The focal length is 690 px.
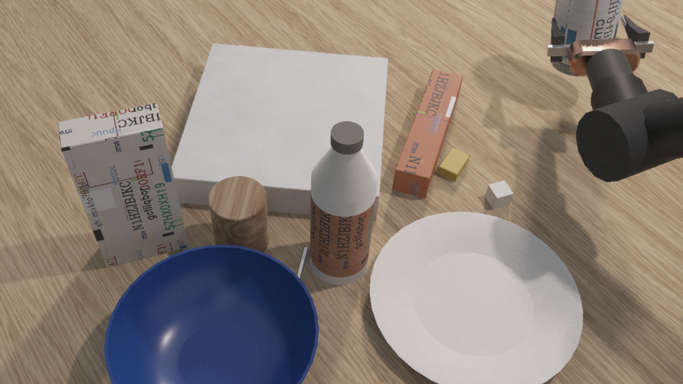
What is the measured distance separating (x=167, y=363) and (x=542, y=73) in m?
0.659

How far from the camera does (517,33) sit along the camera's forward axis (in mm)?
1056

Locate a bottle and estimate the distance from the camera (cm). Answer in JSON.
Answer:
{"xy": [342, 207], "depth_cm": 64.7}

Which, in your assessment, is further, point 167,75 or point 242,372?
point 167,75

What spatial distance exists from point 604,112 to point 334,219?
28.0cm

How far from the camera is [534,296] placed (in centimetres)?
74.3

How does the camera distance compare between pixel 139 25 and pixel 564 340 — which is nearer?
pixel 564 340

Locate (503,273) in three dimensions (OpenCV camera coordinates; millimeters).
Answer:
(180, 91, 762)

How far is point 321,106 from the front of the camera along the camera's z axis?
34.10 inches

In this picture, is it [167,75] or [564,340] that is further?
[167,75]

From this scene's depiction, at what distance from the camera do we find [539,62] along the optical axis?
3.323 ft

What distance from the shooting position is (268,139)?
2.707 feet

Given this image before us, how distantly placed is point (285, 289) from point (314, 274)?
0.216 ft

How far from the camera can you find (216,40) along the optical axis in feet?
3.331

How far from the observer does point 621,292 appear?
75.7 centimetres

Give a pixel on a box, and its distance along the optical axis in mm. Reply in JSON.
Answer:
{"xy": [427, 134], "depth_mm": 852}

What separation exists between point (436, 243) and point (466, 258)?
0.124ft

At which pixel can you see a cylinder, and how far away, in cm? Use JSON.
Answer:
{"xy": [239, 212], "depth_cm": 70.9}

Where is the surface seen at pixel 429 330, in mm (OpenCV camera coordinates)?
(91, 144, 713)

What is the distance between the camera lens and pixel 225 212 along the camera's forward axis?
0.709 m
